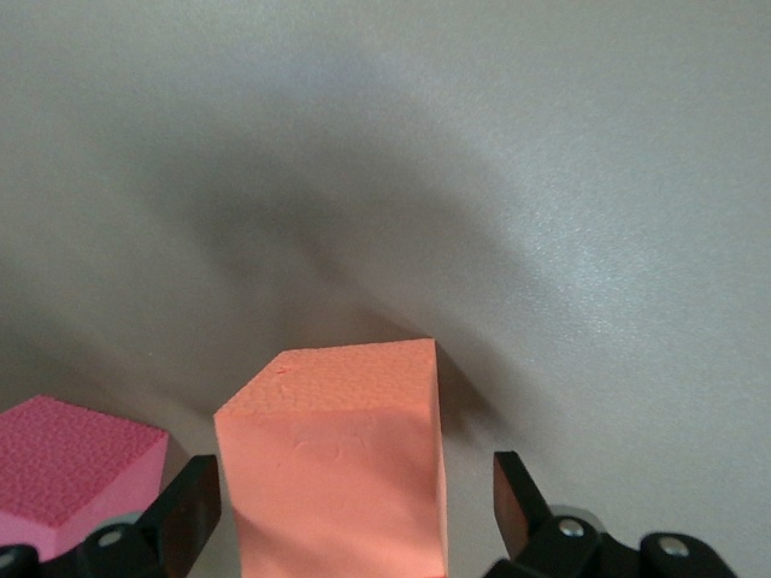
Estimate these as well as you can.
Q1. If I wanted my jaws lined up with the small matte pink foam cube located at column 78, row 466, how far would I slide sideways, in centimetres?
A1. For the small matte pink foam cube located at column 78, row 466: 9.9 cm left.

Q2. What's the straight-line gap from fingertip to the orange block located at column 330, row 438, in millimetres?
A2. The gap is 51 mm.

